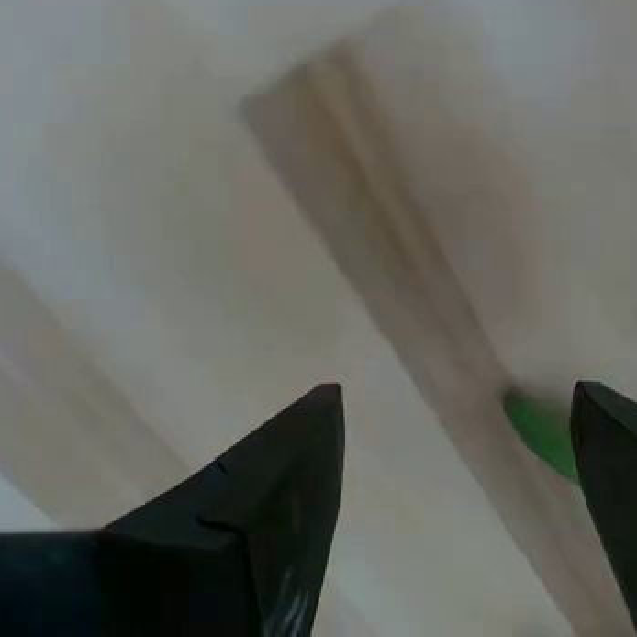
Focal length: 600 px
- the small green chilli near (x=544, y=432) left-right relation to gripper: right
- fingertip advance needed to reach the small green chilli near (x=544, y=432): 1 in
